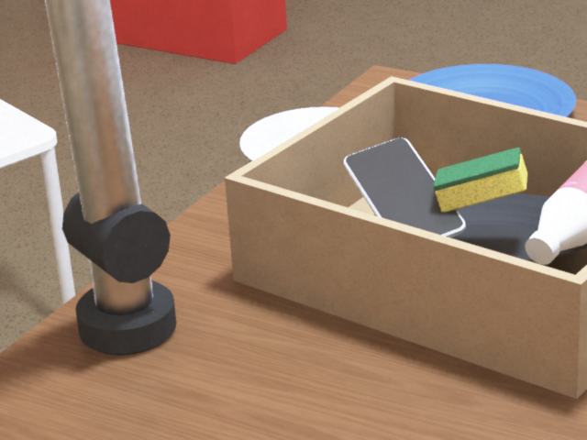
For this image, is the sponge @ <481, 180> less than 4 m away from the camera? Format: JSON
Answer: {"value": true}
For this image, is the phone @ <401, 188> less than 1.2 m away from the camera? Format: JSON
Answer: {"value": false}
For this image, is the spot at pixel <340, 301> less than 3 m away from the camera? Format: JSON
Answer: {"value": true}
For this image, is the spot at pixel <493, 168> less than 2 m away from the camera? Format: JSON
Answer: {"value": true}
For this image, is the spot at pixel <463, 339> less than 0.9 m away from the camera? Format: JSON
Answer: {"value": false}
